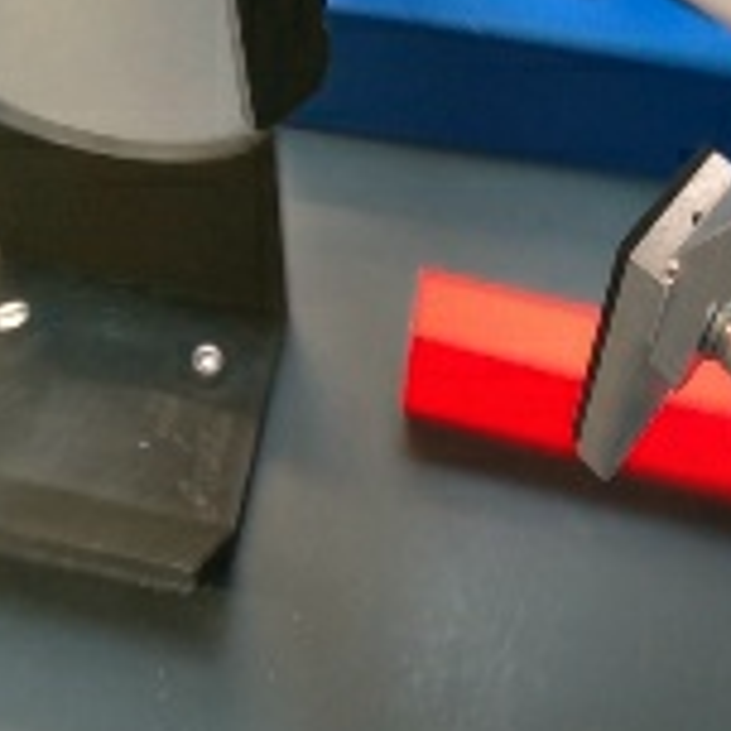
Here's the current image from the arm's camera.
Checking pixel (396, 632) against pixel (165, 286), the farther from the camera turns out to be pixel (165, 286).
Of the pair pixel (252, 209) and pixel (492, 26), the one farther out is pixel (492, 26).
The distance of pixel (454, 228) from pixel (589, 622) is about 13.7 centimetres.
The 3D distance between pixel (146, 492) and pixel (252, 209) comes to 8.0 centimetres.
Measured from the camera, pixel (146, 492) is 25.3 centimetres away.
The camera is separated from pixel (454, 228) by 32.0 centimetres.
The z-distance from the camera to pixel (589, 622) is 24.1 centimetres.
